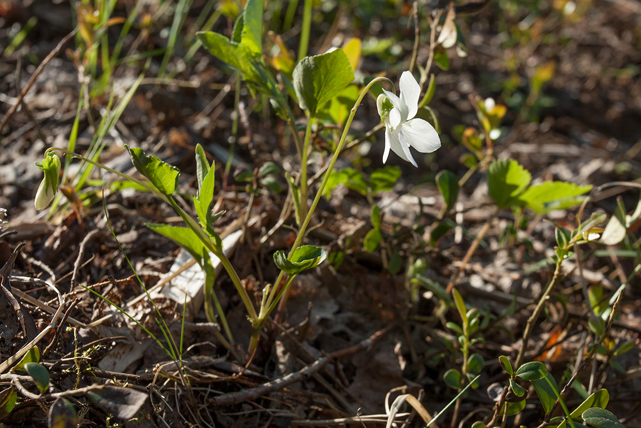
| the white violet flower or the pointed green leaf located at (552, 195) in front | white violet flower |
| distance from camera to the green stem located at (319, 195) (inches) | 5.1 |
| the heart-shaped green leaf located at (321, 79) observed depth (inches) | 5.4 |
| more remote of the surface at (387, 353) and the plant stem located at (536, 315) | surface at (387, 353) |
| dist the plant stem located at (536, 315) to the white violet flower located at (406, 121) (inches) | 2.6 |
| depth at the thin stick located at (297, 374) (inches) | 6.1 |
